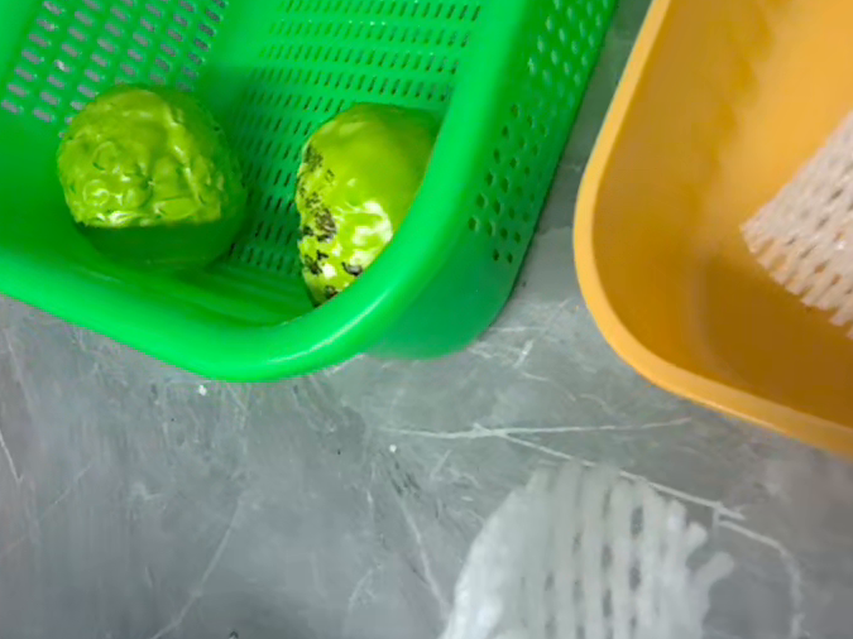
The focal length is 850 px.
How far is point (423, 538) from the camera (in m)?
0.303
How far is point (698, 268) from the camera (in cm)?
27.2
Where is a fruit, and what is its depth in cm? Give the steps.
Pixel: (149, 166)
Opposite edges: (60, 178), (243, 178)
Span in the image = 243 − 60 = 183 px
Actual span ≈ 7.0 cm
Distance from the camera = focal length × actual span ÷ span in the image = 850 × 7.0 ÷ 183 = 32.5 cm
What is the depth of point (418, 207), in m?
0.214
